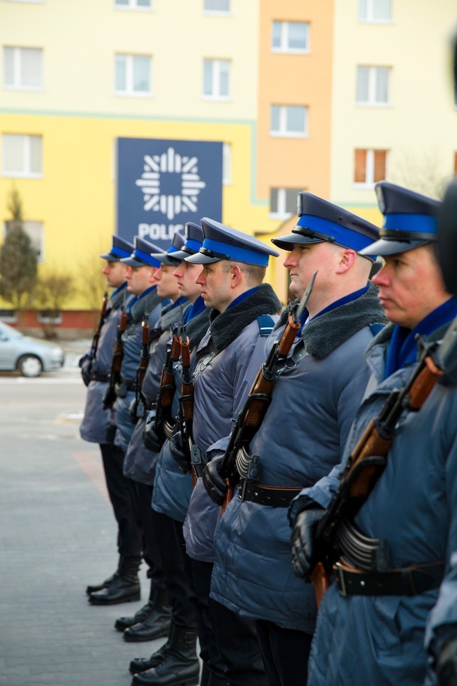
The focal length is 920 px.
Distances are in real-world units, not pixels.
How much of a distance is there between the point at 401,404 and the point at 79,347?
28662 millimetres

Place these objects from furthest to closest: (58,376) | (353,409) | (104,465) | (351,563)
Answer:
(58,376) > (104,465) > (353,409) > (351,563)

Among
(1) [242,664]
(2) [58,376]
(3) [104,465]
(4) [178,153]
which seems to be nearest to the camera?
(1) [242,664]

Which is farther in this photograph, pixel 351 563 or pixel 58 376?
pixel 58 376

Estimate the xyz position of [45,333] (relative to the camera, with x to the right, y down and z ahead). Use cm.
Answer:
(-629, -34, 3145)

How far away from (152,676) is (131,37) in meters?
30.3

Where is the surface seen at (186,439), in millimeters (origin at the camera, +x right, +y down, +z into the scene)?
(-196, 448, 4262)

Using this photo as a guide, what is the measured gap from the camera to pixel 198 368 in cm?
421

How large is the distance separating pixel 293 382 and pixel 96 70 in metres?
30.7

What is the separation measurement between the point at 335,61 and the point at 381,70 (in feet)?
6.23

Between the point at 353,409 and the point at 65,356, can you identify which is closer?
the point at 353,409

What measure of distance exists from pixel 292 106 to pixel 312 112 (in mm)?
772

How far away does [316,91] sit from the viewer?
33594mm

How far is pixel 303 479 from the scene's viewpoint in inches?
118

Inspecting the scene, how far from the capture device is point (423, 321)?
237 cm

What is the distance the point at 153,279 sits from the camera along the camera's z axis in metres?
5.93

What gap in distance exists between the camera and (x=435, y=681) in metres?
1.79

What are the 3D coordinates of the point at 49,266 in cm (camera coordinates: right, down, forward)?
(-637, -272, 3262)

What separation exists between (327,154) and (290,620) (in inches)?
1259

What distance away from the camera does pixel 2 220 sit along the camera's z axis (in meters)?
31.7

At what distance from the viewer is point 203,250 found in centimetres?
418

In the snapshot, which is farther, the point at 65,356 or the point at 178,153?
the point at 65,356

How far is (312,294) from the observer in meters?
3.28
